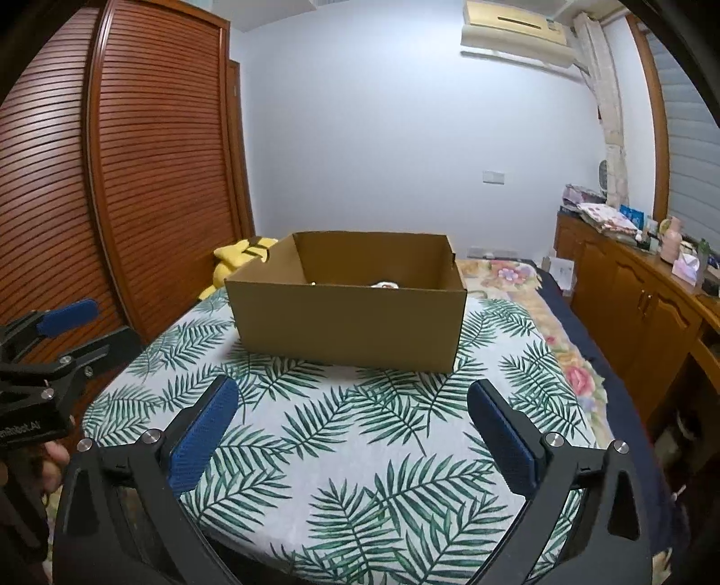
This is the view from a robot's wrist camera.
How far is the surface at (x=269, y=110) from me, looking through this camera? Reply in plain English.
About 5.9 feet from the camera.
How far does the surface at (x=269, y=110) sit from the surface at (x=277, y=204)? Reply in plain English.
About 2.7 feet apart.
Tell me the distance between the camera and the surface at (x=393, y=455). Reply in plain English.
0.8 feet or so.
